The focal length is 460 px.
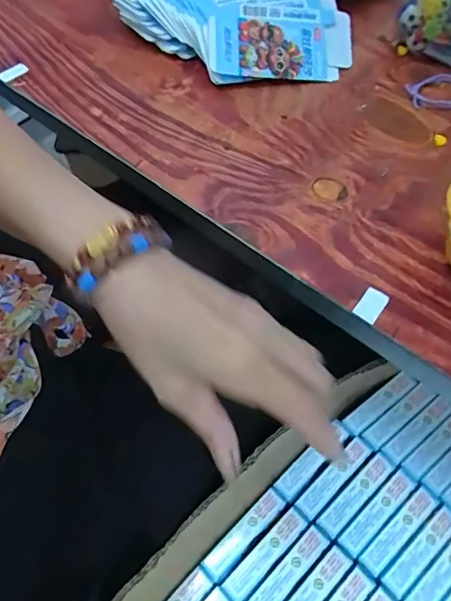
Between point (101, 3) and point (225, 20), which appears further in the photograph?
point (101, 3)

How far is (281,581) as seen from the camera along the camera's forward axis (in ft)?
1.271

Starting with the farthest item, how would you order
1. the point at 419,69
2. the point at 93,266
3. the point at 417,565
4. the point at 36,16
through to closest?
1. the point at 36,16
2. the point at 419,69
3. the point at 417,565
4. the point at 93,266

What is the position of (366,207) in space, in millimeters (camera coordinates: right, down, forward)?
(118, -77, 382)

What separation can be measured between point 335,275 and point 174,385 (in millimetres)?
171

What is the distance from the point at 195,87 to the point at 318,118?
0.432ft

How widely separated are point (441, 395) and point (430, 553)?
149mm

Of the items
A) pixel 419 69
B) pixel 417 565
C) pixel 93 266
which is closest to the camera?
pixel 93 266

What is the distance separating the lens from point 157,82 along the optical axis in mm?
481

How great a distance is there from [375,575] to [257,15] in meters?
0.545

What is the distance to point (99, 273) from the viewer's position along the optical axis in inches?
9.07

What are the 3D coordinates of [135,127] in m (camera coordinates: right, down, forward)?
(-0.087, -0.167, 0.447)

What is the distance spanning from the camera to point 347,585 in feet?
1.261

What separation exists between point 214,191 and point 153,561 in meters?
0.304

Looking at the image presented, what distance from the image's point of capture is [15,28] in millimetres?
532

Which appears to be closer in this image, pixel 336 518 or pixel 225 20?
pixel 336 518

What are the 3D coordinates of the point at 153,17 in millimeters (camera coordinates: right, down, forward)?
(-75, -296, 486)

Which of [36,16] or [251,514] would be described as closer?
[251,514]

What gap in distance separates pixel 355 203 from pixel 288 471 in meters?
0.256

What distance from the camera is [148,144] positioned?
16.99 inches

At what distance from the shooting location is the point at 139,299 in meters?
0.230

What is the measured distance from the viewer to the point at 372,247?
0.360 m

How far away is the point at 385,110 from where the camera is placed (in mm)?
446
